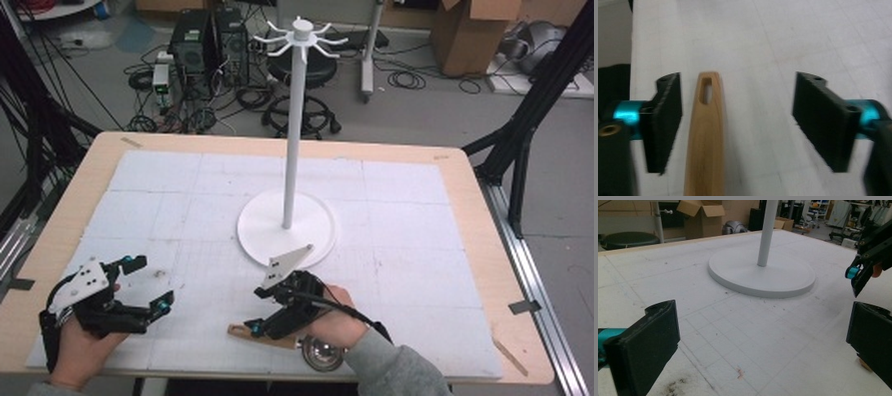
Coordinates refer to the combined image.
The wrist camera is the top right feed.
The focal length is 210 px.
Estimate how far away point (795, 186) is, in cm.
12.5
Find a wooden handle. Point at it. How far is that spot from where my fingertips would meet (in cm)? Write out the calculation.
Where the fingertips would meet: at (733, 92), depth ≈ 11.2 cm
Wooden handle: at (705, 127), depth ≈ 14.1 cm
Ahead = object depth - fingertip depth = 14.1 - 11.2 = 2.9 cm
Right of the fingertips ≈ -1.6 cm
Down from the fingertips ≈ 2.6 cm
Straight-line distance = √(ahead² + right² + down²) = √(2.9² + (-1.6)² + 2.6²) = 4.2 cm
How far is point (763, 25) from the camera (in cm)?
18.7
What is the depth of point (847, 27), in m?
0.17
